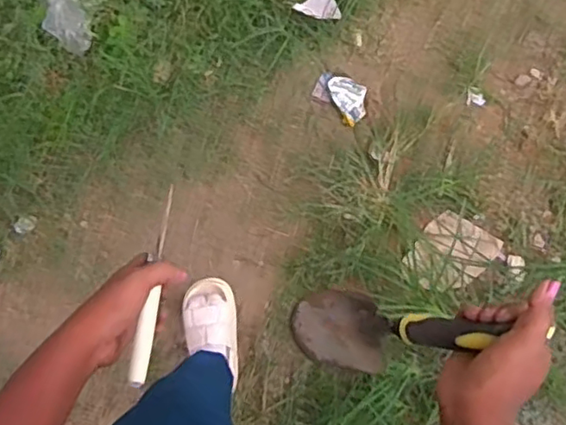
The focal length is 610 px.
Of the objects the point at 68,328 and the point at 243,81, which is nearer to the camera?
the point at 68,328

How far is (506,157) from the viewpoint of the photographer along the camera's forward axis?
141.0 cm

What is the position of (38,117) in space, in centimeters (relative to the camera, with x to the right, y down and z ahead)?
(-53.8, -21.0, 132.5)

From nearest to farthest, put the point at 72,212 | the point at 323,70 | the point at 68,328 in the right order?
the point at 68,328
the point at 72,212
the point at 323,70

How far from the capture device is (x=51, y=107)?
1327 millimetres

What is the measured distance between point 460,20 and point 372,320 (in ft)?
3.753

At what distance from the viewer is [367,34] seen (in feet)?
4.943

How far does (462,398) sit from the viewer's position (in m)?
0.438

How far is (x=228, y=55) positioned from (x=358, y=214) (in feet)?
1.594

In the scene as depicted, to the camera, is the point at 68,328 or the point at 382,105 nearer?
the point at 68,328

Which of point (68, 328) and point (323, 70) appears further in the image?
point (323, 70)

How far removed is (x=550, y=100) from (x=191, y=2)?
0.887m

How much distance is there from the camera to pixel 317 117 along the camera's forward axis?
142.7cm

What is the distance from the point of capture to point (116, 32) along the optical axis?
145.5 cm

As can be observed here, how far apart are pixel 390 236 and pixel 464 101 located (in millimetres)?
382

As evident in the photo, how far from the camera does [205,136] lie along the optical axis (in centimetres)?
139.2

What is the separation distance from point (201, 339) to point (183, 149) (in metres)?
0.440

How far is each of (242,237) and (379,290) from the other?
1.036 feet

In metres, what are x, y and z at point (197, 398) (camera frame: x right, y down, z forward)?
(-0.121, 0.261, 0.866)

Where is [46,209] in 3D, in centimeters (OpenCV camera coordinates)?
(-51.7, -0.7, 132.3)

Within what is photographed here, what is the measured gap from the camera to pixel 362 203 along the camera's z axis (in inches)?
53.62

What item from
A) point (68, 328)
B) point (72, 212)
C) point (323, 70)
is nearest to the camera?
point (68, 328)

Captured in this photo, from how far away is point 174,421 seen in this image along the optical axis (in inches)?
30.29
